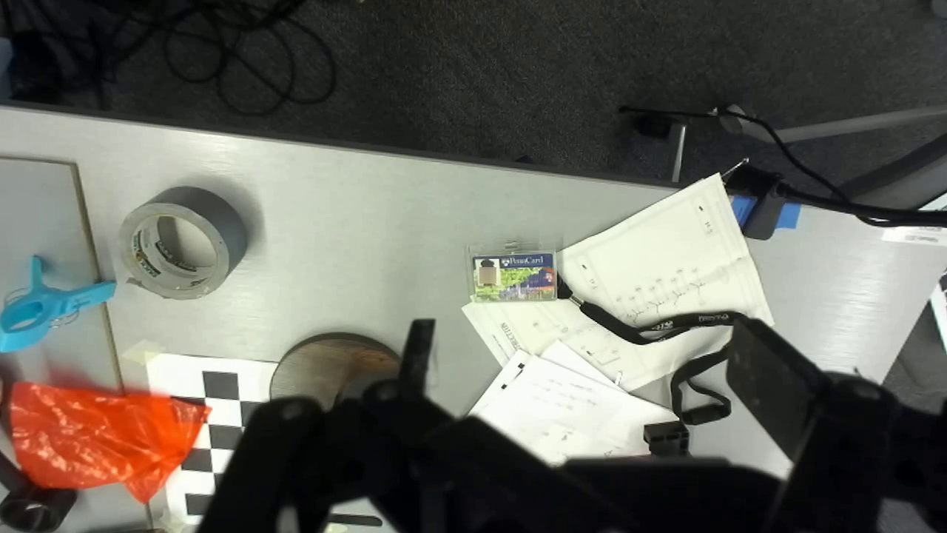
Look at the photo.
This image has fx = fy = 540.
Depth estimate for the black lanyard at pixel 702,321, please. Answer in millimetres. Depth: 602 millimetres.
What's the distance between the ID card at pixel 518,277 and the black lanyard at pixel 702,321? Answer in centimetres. I get 21.3 centimetres.
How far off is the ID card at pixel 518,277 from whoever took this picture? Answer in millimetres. About 577 millimetres.
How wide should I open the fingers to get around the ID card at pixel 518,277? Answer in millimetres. Something like 52 millimetres.
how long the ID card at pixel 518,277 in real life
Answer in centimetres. My estimate is 8.6 centimetres.
